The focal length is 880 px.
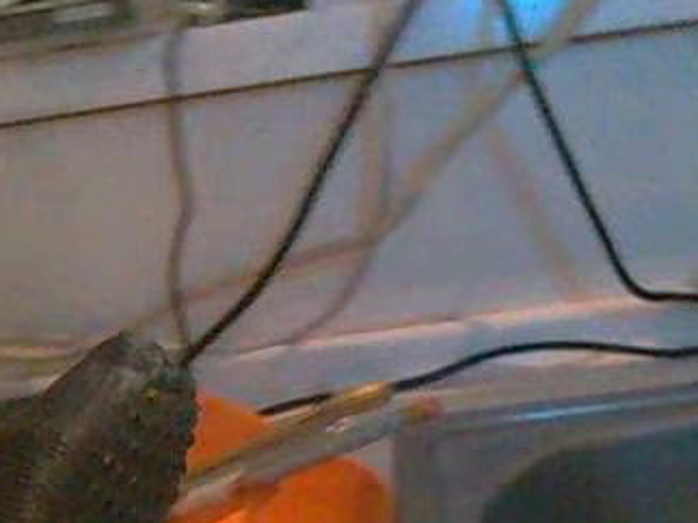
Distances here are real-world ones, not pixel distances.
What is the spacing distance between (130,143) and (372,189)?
0.147 m

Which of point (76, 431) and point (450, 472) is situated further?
point (450, 472)

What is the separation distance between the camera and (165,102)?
525mm

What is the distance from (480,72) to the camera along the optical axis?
50.9 centimetres

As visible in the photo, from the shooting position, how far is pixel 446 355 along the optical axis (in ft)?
1.838

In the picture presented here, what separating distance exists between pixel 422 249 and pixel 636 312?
0.462 ft

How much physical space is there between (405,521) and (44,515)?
0.365 m

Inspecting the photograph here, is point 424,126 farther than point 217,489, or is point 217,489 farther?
point 424,126

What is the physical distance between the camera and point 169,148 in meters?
0.531

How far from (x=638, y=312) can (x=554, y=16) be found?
18.9cm

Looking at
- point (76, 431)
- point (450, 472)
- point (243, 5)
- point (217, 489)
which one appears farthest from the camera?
point (243, 5)

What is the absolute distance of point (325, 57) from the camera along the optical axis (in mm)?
509

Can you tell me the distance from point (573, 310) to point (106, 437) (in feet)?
1.643

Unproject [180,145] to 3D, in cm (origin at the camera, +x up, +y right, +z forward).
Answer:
(6.8, -10.0, 53.0)

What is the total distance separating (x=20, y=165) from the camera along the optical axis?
0.542 meters

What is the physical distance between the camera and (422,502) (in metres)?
0.429

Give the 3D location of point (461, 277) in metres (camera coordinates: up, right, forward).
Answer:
(-0.011, 0.072, 0.552)

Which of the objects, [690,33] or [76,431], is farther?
[690,33]

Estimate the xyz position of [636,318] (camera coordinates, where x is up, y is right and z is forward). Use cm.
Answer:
(-3.7, 18.2, 54.3)

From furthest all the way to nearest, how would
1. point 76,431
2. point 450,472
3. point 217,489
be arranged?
point 450,472 → point 217,489 → point 76,431

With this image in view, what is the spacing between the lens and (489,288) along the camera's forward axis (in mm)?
554

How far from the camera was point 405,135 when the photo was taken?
1.702ft

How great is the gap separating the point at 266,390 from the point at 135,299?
0.333 feet
